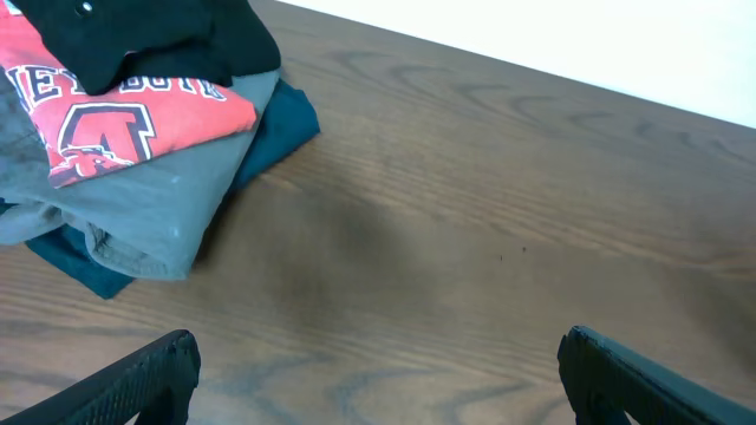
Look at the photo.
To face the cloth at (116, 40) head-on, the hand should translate 8in left and 2in up.
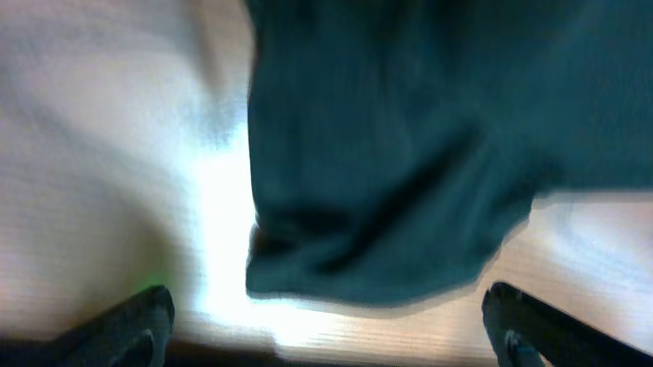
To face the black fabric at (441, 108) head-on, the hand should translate 2in right and 1in up.
